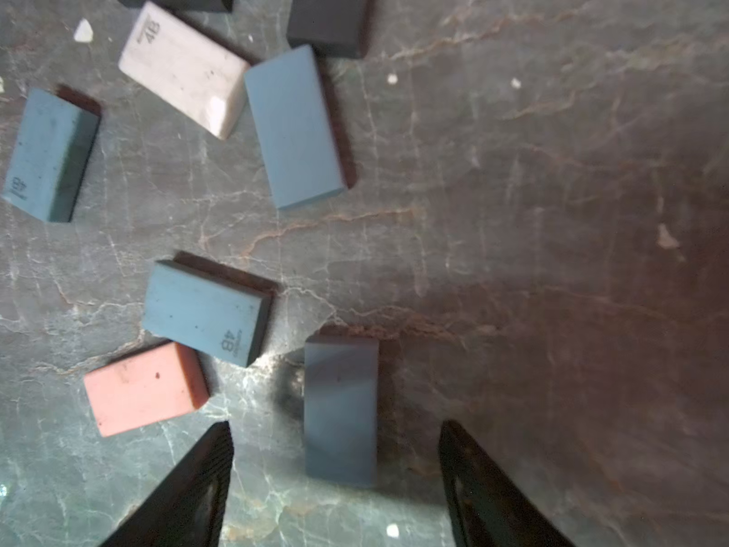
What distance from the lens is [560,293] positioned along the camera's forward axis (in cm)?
10.4

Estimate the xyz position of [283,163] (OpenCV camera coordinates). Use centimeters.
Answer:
(-2.7, -3.4, 9.9)

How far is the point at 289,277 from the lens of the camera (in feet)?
0.365

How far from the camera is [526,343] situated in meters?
0.106

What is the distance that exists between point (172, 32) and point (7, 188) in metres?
0.090

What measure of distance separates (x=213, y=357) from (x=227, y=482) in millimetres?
42

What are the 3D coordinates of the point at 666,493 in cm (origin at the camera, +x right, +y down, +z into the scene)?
(9.2, 6.3, 10.6)

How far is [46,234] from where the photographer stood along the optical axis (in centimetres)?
11.9

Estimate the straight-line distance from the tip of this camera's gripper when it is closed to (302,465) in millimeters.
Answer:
31

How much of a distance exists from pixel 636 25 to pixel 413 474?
0.149 metres

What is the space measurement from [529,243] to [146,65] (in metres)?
0.143

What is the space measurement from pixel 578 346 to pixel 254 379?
11.1cm

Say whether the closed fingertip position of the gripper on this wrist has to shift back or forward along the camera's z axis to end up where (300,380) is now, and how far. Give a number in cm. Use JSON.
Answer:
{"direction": "forward", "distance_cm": 1.8}

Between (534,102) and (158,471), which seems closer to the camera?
(534,102)

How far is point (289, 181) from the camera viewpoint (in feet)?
0.326

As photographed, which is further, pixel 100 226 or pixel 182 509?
pixel 100 226

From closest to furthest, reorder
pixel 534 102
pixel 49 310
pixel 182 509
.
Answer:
pixel 182 509
pixel 534 102
pixel 49 310

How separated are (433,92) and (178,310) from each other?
0.113 meters

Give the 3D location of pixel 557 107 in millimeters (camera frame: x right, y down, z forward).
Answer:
(59, -48, 100)

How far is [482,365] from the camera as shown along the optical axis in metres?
0.108

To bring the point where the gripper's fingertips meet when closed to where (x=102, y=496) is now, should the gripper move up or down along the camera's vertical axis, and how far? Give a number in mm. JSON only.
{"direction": "down", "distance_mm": 42}

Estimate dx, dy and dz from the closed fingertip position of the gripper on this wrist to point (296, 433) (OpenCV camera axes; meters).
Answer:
(-0.017, 0.007, 0.020)

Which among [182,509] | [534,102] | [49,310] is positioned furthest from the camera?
[49,310]

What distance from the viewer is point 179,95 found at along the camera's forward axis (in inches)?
3.95

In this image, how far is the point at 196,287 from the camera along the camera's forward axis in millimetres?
104

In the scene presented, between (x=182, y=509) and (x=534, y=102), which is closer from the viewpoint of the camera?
(x=182, y=509)

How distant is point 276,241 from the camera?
4.36 inches
